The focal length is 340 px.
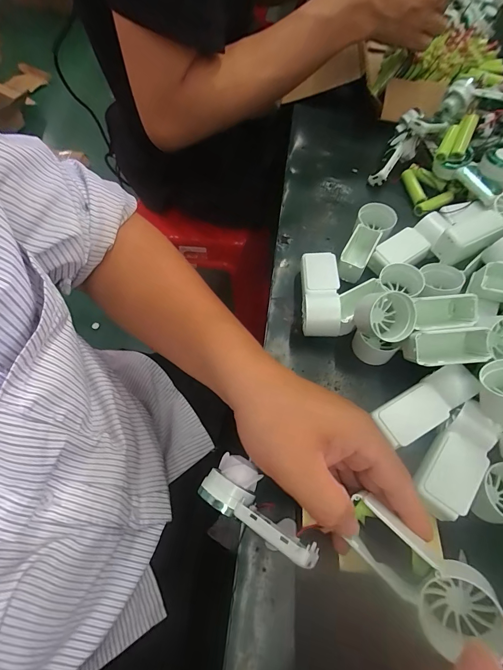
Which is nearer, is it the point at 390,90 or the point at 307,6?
the point at 307,6

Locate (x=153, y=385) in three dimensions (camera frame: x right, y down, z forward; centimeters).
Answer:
(-12.3, 6.3, 42.9)

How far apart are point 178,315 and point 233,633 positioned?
0.218m

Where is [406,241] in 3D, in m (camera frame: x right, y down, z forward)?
(0.162, -0.097, 0.355)

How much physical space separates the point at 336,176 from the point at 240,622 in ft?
1.511

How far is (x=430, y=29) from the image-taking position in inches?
17.27

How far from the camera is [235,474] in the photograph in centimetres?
24.5

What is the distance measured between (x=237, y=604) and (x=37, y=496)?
0.498 ft

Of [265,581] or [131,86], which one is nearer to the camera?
[265,581]

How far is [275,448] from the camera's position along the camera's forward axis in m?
0.186

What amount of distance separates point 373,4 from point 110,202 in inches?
14.74

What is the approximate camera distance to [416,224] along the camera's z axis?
0.355 meters

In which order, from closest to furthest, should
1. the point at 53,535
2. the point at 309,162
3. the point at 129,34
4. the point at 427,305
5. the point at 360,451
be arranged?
the point at 360,451, the point at 53,535, the point at 427,305, the point at 129,34, the point at 309,162

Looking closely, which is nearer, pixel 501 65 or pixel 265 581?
pixel 265 581

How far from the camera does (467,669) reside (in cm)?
16.0

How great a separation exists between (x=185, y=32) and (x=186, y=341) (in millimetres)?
387

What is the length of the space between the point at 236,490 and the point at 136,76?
1.432 ft

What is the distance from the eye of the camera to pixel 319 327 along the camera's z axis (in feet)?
1.014

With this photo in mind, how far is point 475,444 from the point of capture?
25.5 centimetres

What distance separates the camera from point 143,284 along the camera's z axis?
28.8 cm

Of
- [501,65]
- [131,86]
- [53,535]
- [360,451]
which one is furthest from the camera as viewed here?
[501,65]

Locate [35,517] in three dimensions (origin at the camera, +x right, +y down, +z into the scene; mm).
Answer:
(-141, 119, 222)

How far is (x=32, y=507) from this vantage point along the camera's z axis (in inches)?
8.78
